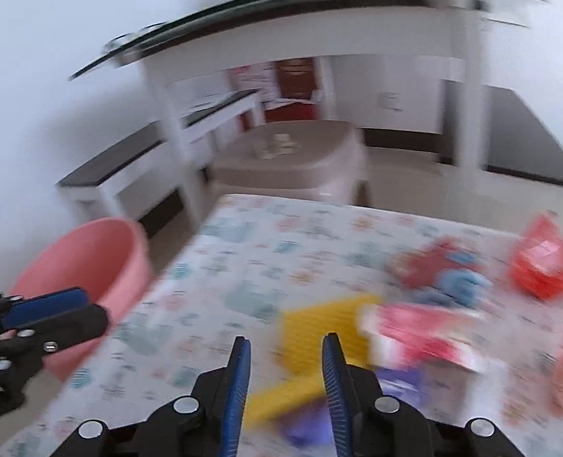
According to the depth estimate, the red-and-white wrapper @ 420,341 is 182mm from the camera.
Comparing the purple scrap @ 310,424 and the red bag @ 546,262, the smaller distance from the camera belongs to the purple scrap.
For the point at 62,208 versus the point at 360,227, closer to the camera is the point at 360,227.
